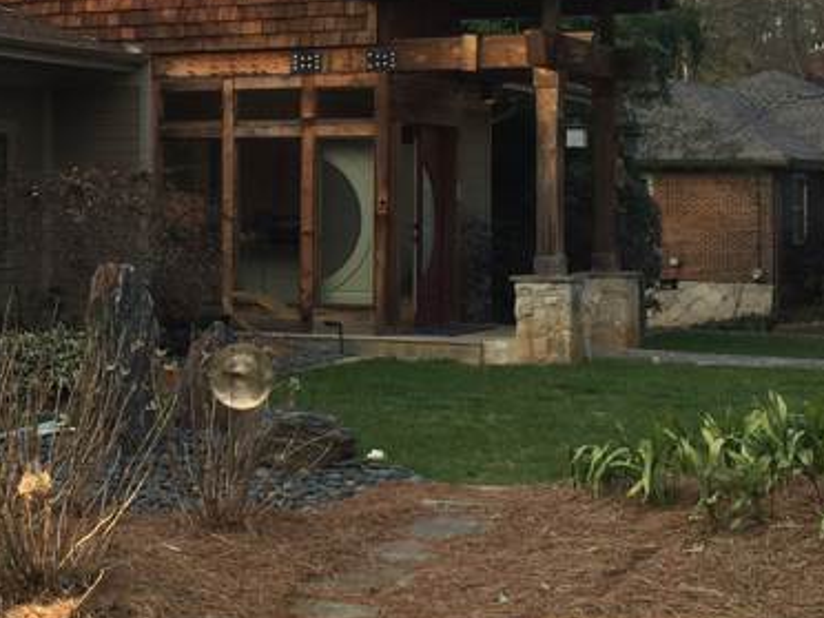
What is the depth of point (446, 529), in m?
6.963
